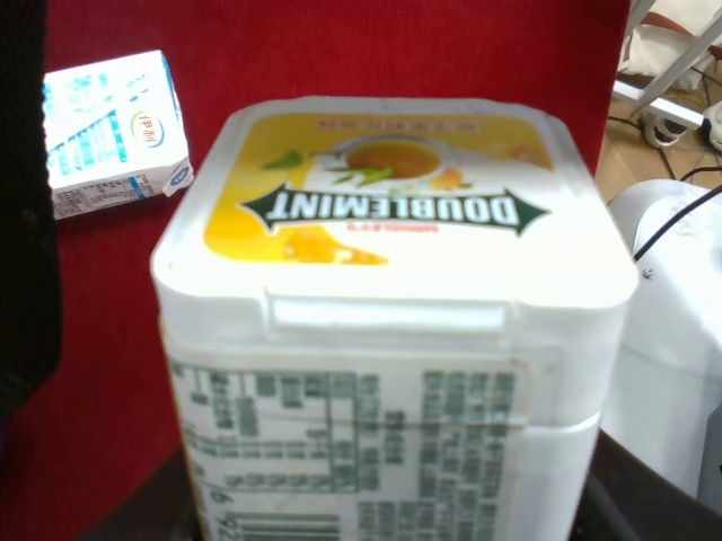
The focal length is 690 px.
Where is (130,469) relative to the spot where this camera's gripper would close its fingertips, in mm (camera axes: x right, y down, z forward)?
(-121, 71, 229)

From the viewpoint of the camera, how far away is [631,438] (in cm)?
55.8

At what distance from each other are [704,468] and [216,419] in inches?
22.38

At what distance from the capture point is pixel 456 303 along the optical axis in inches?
2.41

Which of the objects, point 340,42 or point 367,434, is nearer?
point 367,434

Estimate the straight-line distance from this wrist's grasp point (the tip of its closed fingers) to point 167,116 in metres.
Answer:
0.275

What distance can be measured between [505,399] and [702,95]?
151.7cm

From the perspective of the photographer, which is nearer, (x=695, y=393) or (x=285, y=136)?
(x=285, y=136)

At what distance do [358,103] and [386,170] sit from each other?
0.023 m

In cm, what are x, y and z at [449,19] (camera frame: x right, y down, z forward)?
(5.3, -15.8, 43.3)

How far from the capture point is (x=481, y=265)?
0.212 feet

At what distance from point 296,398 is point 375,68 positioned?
1.245ft

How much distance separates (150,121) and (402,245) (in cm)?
31.1

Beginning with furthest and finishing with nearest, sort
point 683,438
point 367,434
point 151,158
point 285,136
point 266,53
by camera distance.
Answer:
1. point 683,438
2. point 266,53
3. point 151,158
4. point 285,136
5. point 367,434

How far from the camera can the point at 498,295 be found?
0.061 m

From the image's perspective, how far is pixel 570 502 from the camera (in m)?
0.077

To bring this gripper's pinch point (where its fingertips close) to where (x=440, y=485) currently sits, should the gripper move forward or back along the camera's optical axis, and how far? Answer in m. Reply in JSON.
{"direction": "back", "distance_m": 0.047}

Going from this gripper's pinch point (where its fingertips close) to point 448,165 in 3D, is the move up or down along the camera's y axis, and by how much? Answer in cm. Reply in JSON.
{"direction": "up", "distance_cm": 4.1}

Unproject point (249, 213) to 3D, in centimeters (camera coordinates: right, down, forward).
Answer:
(-1.2, -0.6, 7.2)

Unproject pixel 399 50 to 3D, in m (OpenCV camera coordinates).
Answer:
(0.022, -0.137, 0.425)

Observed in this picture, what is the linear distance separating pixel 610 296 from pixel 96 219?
1.172ft

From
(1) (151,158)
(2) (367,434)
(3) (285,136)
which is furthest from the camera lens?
(1) (151,158)

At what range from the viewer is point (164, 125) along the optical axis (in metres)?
0.349

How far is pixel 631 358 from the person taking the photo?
1.886 ft

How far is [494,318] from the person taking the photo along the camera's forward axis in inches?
2.43

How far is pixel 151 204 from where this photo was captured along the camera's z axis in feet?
1.248

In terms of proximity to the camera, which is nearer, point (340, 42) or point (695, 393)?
point (340, 42)
